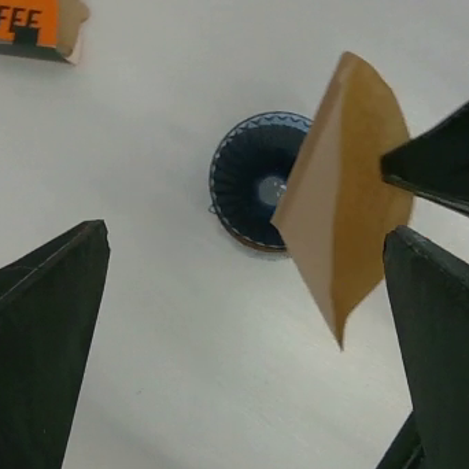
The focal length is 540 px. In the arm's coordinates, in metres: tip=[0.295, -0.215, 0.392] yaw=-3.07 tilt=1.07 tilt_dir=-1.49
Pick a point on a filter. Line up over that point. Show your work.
Filter: pixel (254, 157)
Spot straight below the gripper: (251, 266)
Gap right in the picture: about 0.003 m
Gap up in the picture: about 0.084 m
Picture right, in the arm's axes = (cos(yaw), sin(yaw)) = (cos(-3.07), sin(-3.07)) = (-0.997, -0.072)
Picture up, in the arm's axes = (-sin(yaw), cos(yaw)) = (0.072, -0.997)
Move = gap right * picture right + gap up * picture up = 0.003 * (-0.997, -0.072) + 0.084 * (0.072, -0.997) = (0.003, -0.084) m
New position = tip + move = (0.295, -0.215) + (0.003, -0.084) = (0.298, -0.299) m
Distance to move = sqrt(0.003^2 + (-0.084)^2) = 0.084 m
Lined up before the move (within 0.02 m)? 0.084 >= 0.02, so no
